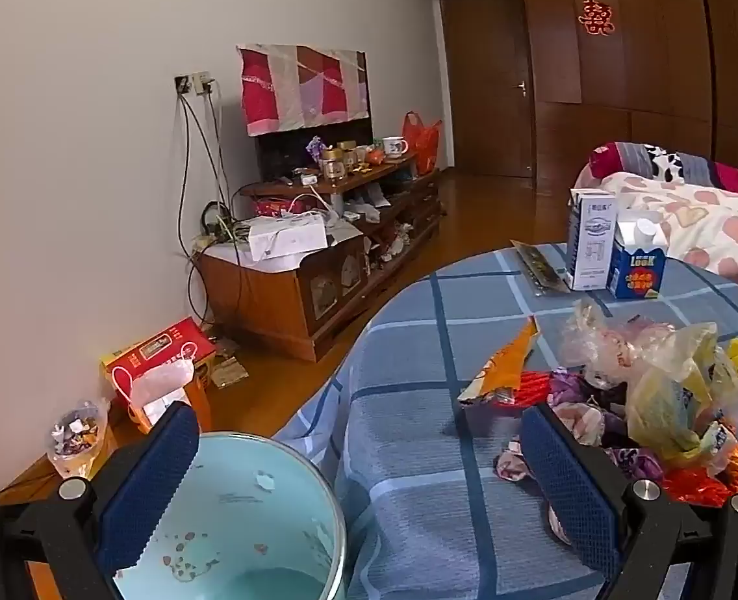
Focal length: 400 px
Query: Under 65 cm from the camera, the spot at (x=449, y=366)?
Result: Yes
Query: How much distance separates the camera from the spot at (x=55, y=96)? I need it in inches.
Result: Somewhere near 32 in.
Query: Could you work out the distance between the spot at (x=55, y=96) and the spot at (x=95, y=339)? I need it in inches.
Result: Roughly 31 in in a straight line.
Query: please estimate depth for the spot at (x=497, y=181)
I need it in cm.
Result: About 380 cm from the camera.
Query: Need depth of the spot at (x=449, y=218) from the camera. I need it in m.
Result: Close to 2.79 m.
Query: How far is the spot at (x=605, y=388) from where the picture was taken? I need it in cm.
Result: 25 cm.
